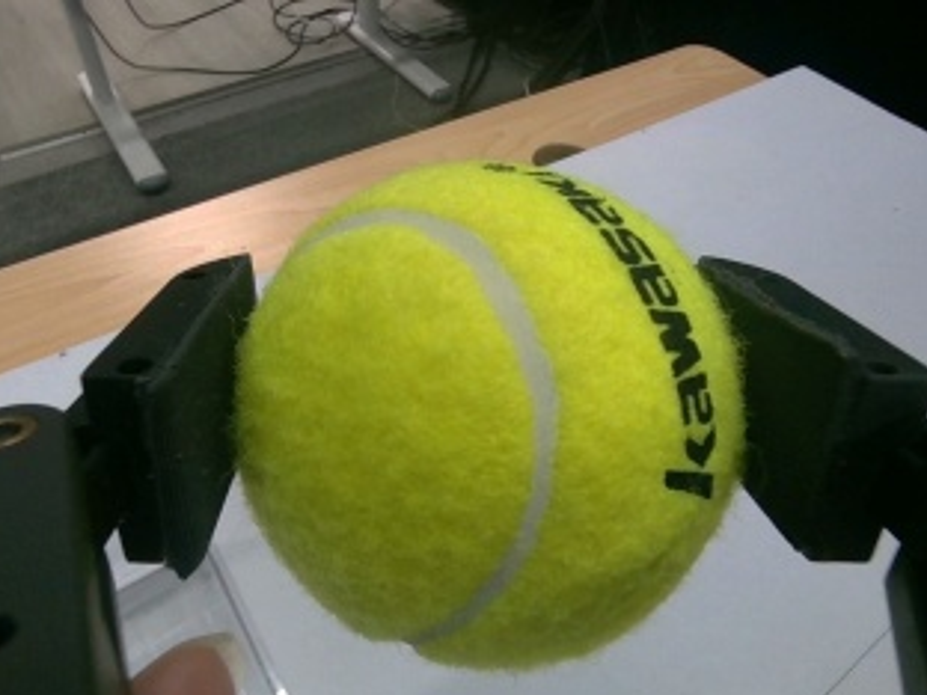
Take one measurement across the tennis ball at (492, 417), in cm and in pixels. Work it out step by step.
Real span ~ 6.8 cm
Opposite edges: (239, 417), (741, 417)
Span in the image = 741 - 239 = 502 px
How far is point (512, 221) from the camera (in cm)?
8.0
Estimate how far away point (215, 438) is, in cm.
8.9
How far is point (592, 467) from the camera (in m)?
0.073
